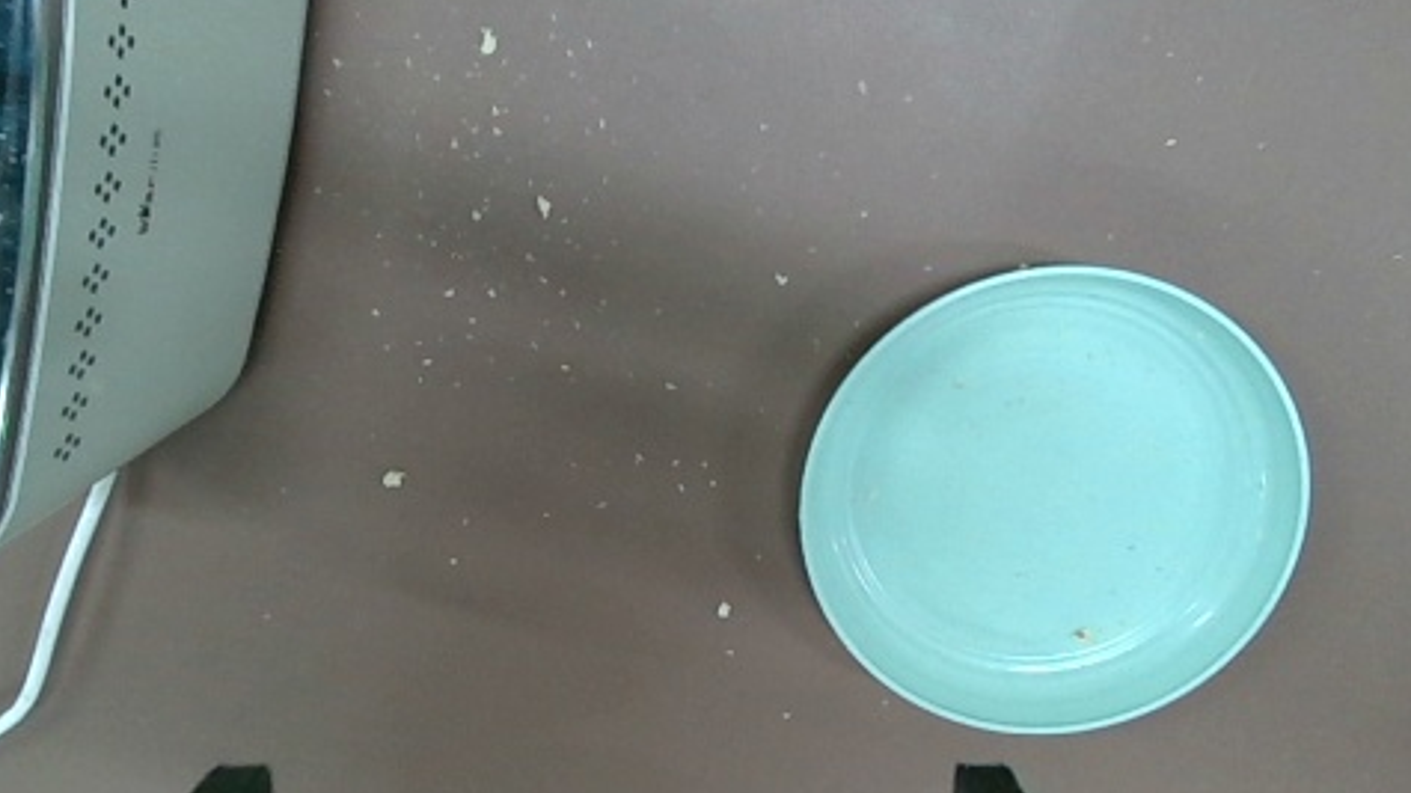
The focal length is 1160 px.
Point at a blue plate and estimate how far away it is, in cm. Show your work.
Pixel: (1053, 503)
Edge pixels: (803, 500), (1308, 500)
Size in pixels = 1308 − 803 = 505 px
Physical size ≈ 20.0 cm
Depth = focal length × physical size / size in pixels = 1160 × 20.0 / 505 = 45.9 cm
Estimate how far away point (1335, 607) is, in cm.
48.2
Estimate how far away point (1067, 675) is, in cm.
48.7
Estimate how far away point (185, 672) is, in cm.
51.8
